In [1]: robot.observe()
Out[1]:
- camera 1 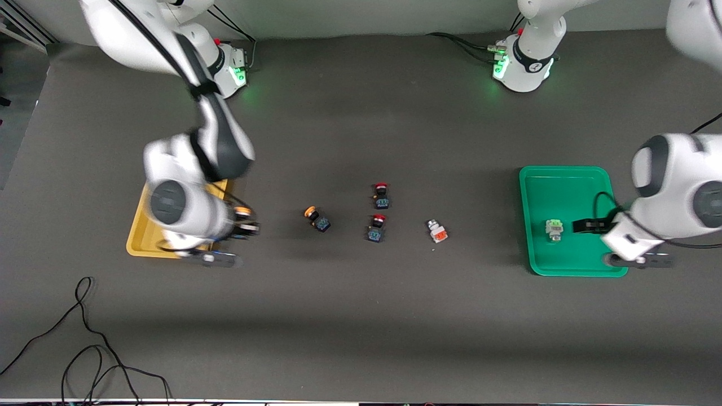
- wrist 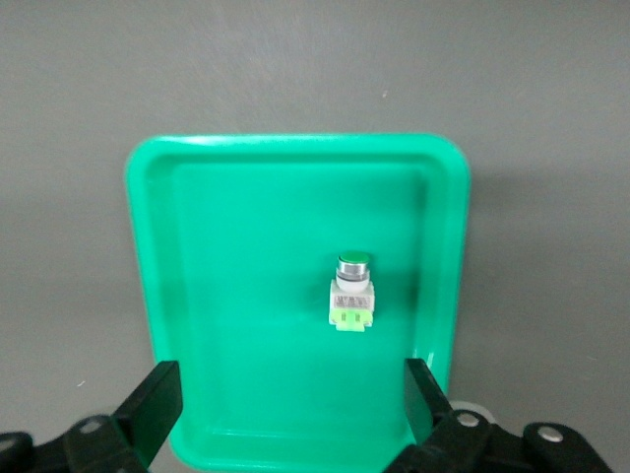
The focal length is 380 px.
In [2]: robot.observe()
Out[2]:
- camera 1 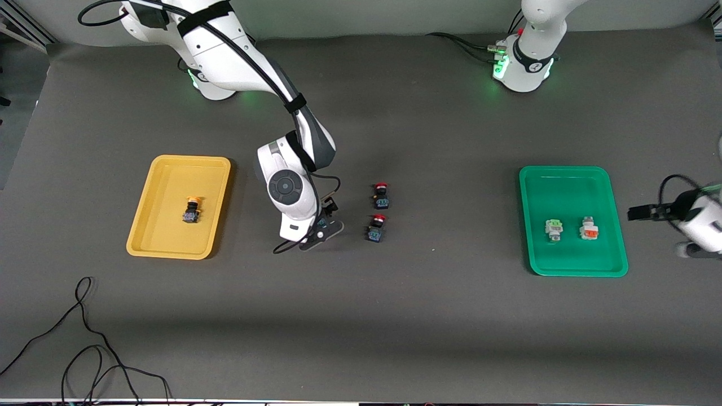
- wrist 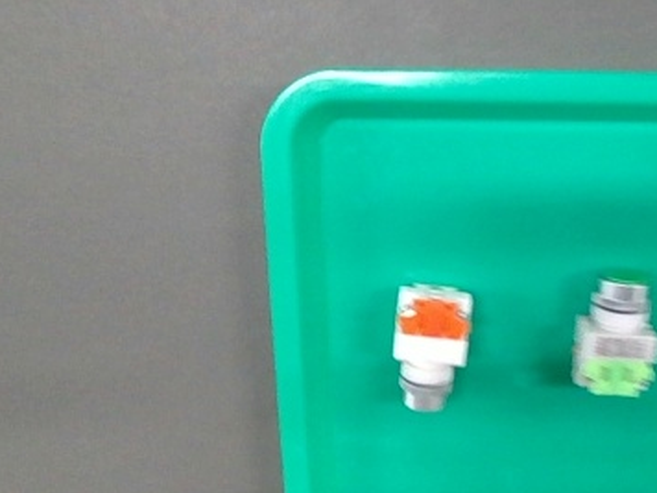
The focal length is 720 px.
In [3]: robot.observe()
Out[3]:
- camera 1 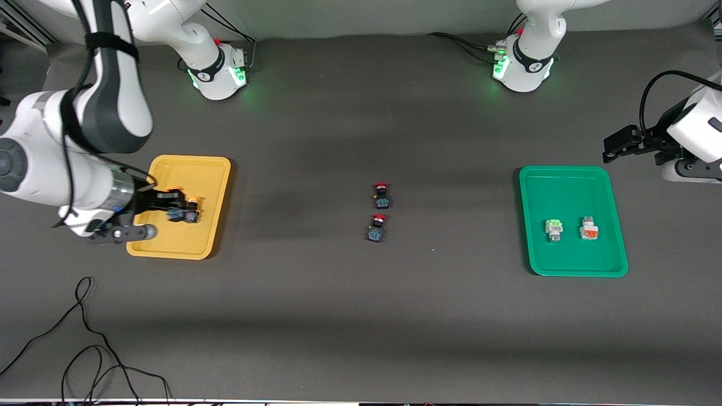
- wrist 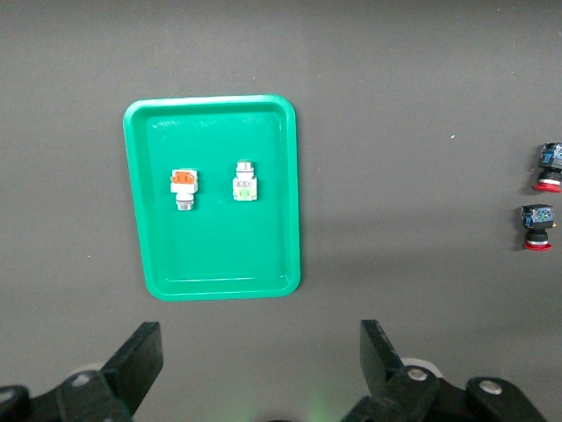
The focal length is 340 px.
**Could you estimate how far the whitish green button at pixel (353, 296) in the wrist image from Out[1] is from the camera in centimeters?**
32

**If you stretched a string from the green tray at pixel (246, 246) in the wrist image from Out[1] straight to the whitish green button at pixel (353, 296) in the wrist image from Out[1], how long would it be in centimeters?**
10

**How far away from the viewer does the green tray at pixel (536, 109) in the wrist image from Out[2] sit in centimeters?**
34

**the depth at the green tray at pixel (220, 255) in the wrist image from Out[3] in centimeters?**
60

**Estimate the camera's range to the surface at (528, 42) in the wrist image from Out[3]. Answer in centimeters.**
53

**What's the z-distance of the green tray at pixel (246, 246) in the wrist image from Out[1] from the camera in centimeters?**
34

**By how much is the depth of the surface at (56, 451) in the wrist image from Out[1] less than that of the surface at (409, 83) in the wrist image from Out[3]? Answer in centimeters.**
44

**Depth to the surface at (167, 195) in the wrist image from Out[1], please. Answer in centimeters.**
32

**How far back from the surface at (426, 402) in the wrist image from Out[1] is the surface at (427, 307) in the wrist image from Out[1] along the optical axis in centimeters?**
21

